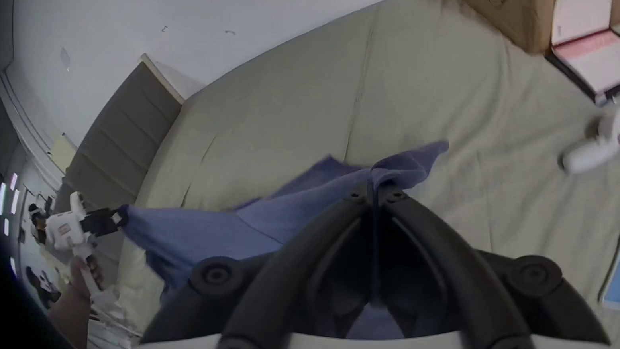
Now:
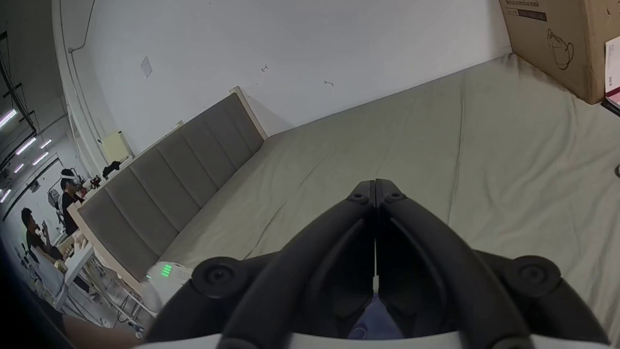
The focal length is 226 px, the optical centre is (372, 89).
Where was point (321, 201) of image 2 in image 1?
[218, 180]
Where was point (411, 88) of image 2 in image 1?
[320, 27]
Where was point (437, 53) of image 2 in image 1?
out of view
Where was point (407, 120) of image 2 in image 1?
[307, 69]
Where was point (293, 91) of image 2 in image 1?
[197, 47]
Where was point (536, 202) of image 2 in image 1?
[443, 197]
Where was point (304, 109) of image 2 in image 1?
[212, 64]
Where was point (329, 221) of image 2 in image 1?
on the gripper
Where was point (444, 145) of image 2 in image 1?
[339, 104]
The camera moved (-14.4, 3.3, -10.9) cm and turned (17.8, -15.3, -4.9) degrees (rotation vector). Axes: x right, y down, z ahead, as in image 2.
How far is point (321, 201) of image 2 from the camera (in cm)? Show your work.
Same point in image 1: (218, 180)
Lens distortion: too large to triangulate
Estimated depth ≈ 55.2 cm
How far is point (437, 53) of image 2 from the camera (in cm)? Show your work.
Same point in image 1: out of view, so can't triangulate
Estimated depth ≈ 102.7 cm
